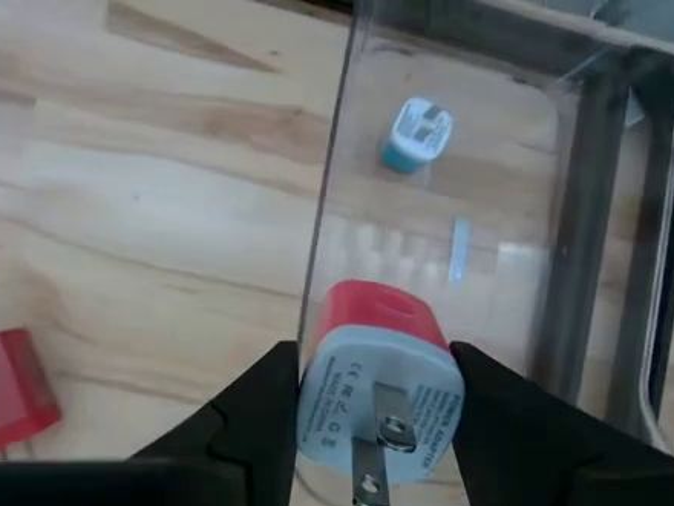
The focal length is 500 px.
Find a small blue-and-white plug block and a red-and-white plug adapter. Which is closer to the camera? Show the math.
Small blue-and-white plug block: pixel (423, 123), depth: about 26.4 cm
Red-and-white plug adapter: pixel (382, 391), depth: about 8.7 cm
Compare the depths: 8.7 < 26.4
Answer: red-and-white plug adapter
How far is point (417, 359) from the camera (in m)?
0.087
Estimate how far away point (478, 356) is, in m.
0.097
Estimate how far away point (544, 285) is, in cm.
31.2
